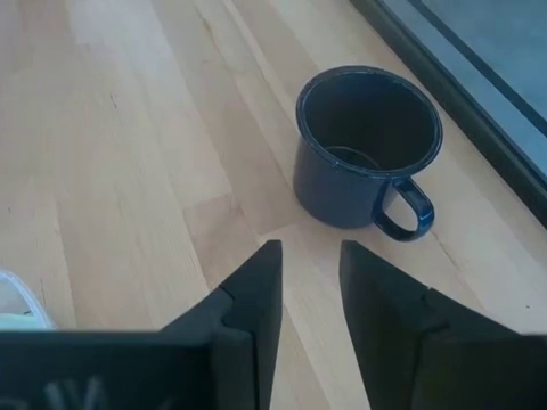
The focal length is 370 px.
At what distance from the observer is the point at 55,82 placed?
0.370m

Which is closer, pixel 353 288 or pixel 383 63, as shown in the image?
pixel 353 288

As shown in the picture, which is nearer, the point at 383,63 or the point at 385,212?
the point at 385,212

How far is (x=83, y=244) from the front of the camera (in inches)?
11.32

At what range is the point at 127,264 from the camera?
0.282 meters

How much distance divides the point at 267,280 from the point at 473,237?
0.296m

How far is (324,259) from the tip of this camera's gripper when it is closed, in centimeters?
19.3

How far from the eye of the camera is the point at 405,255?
303 mm

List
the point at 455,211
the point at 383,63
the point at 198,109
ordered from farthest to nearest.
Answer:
the point at 383,63 > the point at 198,109 > the point at 455,211

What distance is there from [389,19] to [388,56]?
4.8cm

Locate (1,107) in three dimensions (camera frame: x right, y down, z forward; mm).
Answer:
(-258, -92, 349)

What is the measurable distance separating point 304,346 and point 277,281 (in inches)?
7.78

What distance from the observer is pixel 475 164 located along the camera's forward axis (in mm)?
358

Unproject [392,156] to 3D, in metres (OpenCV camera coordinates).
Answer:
(0.100, -0.041, 0.309)

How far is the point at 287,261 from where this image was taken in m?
0.294

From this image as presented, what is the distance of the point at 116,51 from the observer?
15.70 inches

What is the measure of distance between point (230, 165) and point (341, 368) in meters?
0.190

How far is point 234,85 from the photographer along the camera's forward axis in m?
0.386

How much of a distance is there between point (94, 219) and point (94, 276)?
1.93 inches

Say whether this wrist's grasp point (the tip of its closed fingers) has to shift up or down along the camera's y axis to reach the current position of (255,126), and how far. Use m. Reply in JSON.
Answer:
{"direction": "up", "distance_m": 0.095}

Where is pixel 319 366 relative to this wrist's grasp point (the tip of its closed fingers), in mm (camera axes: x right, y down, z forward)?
(21, 94, 149)

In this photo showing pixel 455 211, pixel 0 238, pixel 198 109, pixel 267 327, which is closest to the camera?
pixel 267 327

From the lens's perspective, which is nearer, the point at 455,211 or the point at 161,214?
the point at 161,214

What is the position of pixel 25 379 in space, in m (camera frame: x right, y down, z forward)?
(-0.024, 0.017, 0.035)

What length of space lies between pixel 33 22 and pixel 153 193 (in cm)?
27.5

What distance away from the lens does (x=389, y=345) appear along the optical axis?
69 millimetres

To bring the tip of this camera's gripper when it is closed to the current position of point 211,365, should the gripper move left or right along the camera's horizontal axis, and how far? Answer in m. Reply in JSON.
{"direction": "left", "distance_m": 0.018}
